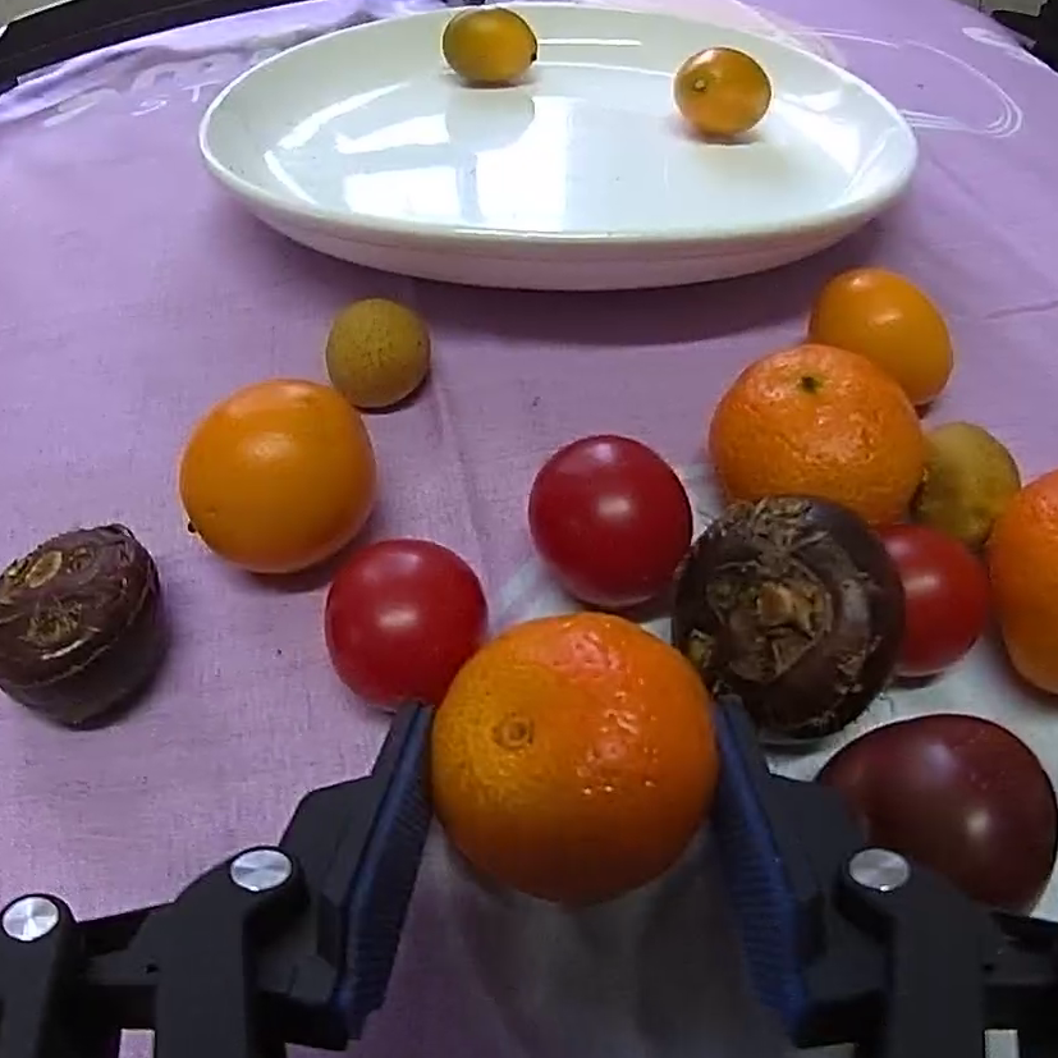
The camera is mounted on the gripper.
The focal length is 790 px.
Q1. If someone at the camera is told to take the leftmost of the two, which do they pick, the mandarin at (x=575, y=755) or the dark plum?
A1. The mandarin.

Q2. If the robot kept only the right half of the image, would the dark plum still be visible?
A2. Yes.

Q3. If the image were flipped only top to bottom, which side of the mandarin at (x=575, y=755) would the smooth orange fruit at (x=276, y=477) be on, right or left?
A3. Left.

